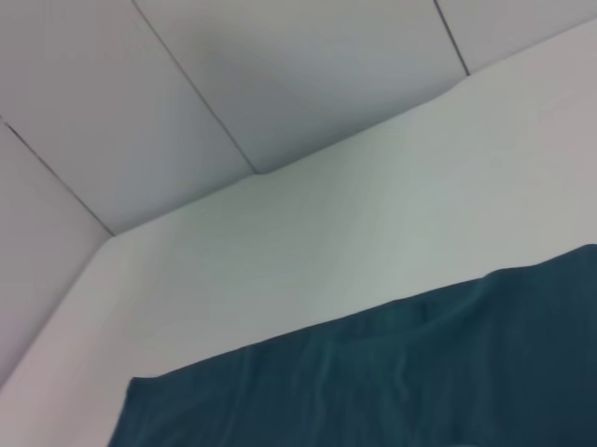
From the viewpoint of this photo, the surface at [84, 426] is 68.7 centimeters away.
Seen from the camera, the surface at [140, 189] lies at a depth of 106.6 centimeters.
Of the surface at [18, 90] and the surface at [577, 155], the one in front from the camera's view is the surface at [577, 155].
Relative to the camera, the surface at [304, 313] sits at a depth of 60.4 centimeters.
